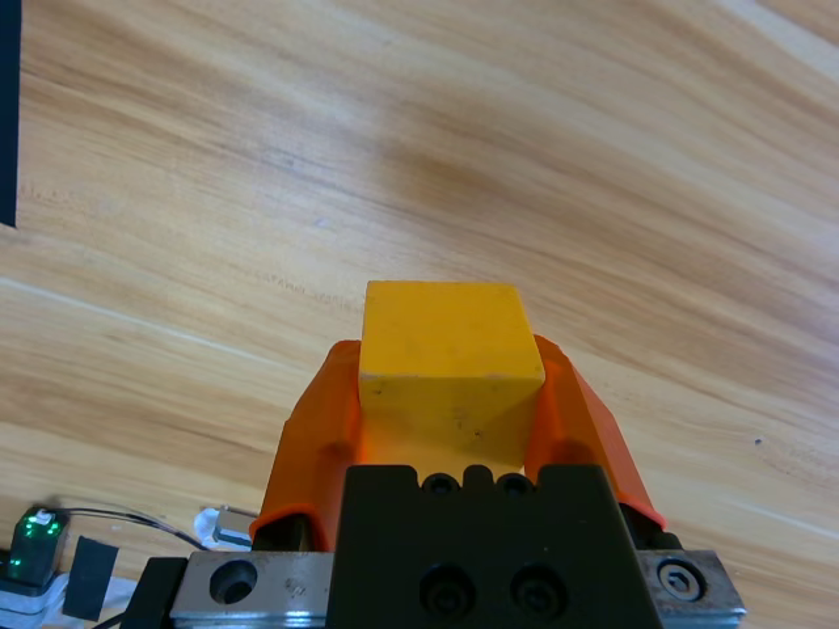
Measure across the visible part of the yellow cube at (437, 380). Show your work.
Physical size ~ 4.0 cm
Opposite edges: (359, 380), (543, 380)
Size in pixels = 543 - 359 = 184 px
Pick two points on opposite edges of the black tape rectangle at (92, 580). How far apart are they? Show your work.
Physical size ~ 2.5 cm
Opposite edges: (70, 575), (108, 585)
Size in pixels = sqrt((108 - 70)**2 + (585 - 575)**2) = 39 px
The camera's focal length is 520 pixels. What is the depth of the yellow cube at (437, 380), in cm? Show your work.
Distance from the camera = focal length * physical size / size in pixels = 520 * 4.0 / 184 = 11.3 cm
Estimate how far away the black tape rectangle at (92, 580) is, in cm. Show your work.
Distance from the camera = focal length * physical size / size in pixels = 520 * 2.5 / 39 = 33.3 cm
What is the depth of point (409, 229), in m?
0.23
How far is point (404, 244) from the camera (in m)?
0.23
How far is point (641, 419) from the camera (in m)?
0.29
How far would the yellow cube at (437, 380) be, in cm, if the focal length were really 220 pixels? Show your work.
Distance from the camera = focal length * physical size / size in pixels = 220 * 4.0 / 184 = 4.8 cm
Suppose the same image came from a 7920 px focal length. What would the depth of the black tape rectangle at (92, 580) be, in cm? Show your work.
Distance from the camera = focal length * physical size / size in pixels = 7920 * 2.5 / 39 = 507.7 cm
